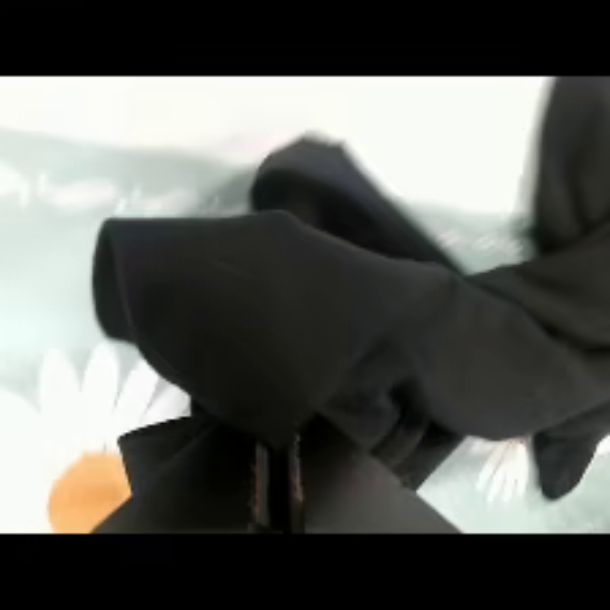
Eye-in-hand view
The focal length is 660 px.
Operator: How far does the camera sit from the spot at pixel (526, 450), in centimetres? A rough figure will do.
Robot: around 46 centimetres
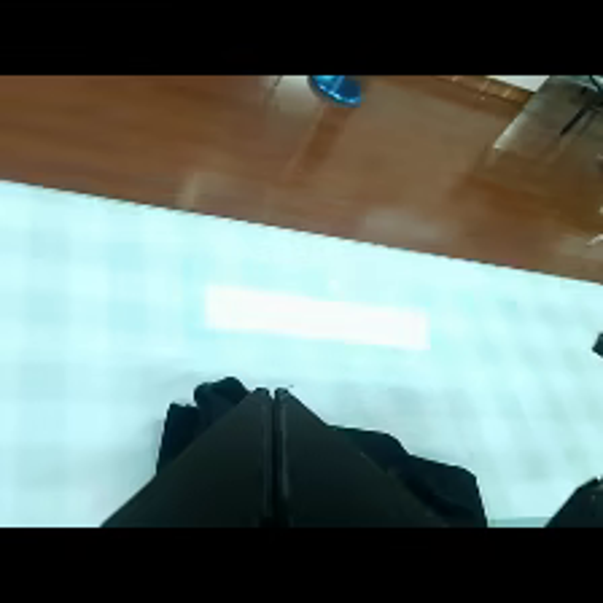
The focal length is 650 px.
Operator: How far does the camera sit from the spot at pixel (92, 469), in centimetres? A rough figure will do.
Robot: around 53 centimetres
